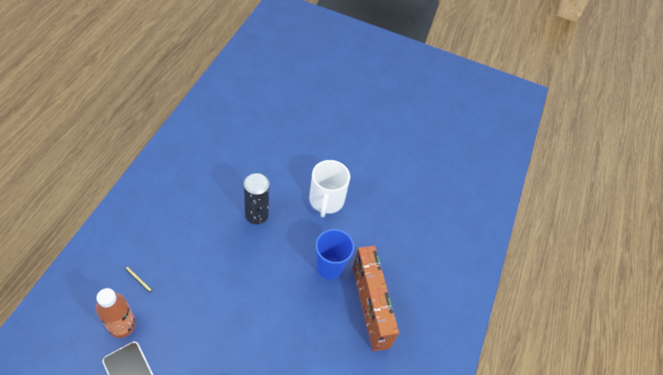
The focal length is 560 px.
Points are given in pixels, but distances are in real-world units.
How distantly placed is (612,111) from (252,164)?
200.0 cm

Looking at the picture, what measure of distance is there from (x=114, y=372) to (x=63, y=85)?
1.694m

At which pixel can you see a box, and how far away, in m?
(374, 299), 1.101 m

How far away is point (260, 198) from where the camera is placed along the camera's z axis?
1.180 meters

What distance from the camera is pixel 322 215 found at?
1.247m

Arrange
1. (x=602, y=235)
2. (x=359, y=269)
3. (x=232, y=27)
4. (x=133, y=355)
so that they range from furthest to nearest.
(x=232, y=27) > (x=602, y=235) > (x=359, y=269) > (x=133, y=355)

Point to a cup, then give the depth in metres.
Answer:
(333,251), 1.223 metres

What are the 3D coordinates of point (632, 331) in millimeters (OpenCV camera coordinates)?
(1081, 517, 2019)

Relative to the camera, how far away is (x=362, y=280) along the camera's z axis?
1.158m

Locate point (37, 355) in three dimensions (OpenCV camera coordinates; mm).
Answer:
(-557, 317, 1065)

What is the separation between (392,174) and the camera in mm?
1392

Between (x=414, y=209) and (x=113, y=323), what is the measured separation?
2.297 ft

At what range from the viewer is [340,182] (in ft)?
4.342

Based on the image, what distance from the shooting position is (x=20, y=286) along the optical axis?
1.873 meters

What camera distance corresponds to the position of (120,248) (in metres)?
1.204

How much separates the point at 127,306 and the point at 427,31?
1530 mm

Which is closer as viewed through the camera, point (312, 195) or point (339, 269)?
point (339, 269)

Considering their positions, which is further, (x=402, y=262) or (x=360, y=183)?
(x=360, y=183)

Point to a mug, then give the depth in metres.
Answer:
(329, 180), 1.340 metres

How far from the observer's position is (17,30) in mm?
2524
